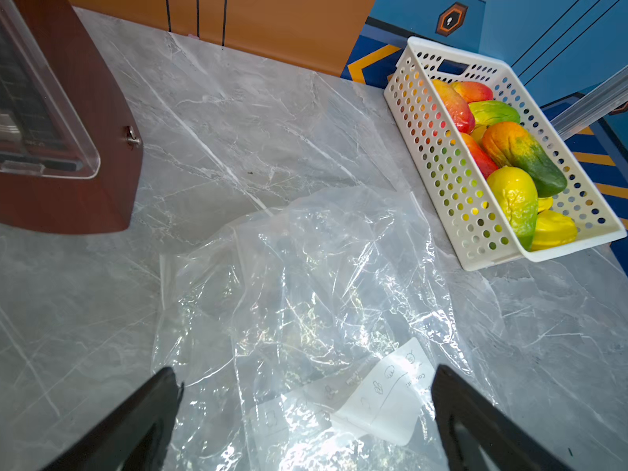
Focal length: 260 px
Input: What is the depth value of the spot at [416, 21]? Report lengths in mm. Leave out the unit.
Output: 415
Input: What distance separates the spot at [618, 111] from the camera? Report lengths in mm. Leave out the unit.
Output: 582
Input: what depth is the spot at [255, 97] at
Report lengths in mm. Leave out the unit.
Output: 356
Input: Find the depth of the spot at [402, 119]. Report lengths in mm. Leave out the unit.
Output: 430
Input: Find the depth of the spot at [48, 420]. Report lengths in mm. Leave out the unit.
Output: 173
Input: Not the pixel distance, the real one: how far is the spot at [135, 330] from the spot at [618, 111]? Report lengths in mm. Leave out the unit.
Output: 938
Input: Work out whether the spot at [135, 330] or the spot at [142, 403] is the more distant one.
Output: spot at [135, 330]
